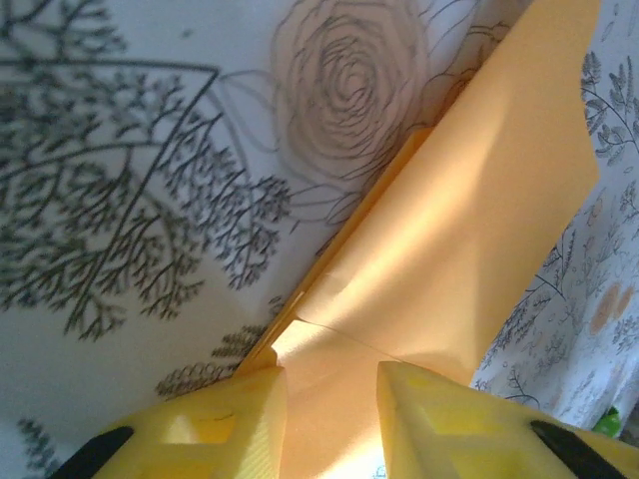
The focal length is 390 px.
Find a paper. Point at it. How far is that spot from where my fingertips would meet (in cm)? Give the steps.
Where the fingertips would meet: pixel (330, 382), depth ≈ 9.4 cm
Paper: pixel (462, 229), depth ≈ 11.3 cm
Forward = object depth − fingertip depth = 11.3 − 9.4 = 1.9 cm
Right of the fingertips ≈ 3.9 cm
Down from the fingertips ≈ -3.8 cm
Distance = √(forward² + right² + down²) = √(1.9² + 3.9² + (-3.8)²) = 5.8 cm
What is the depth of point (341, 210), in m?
0.09
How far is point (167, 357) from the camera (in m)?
0.07
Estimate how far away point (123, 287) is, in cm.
6.4
